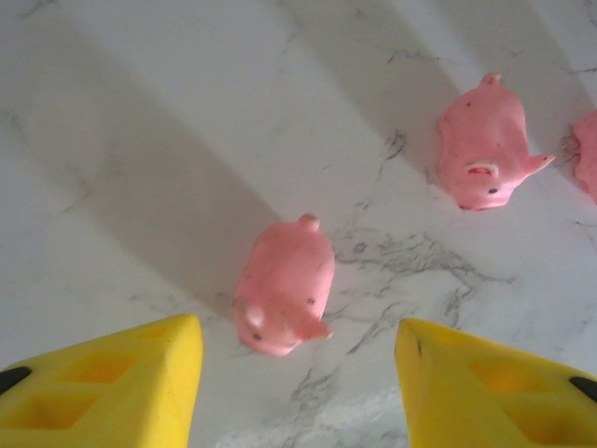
### How far is the small pink plastic pig at (284, 297) from where the picture was taken, in centimeters? Return JSON.
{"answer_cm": 11.2}

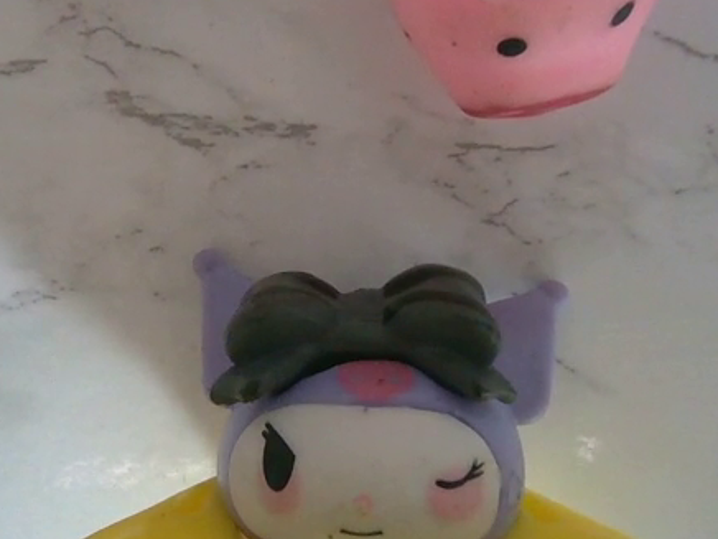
### How far is the purple figurine at (368, 447) from where the picture was taken, in centimeters? Return JSON.
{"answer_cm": 6.9}

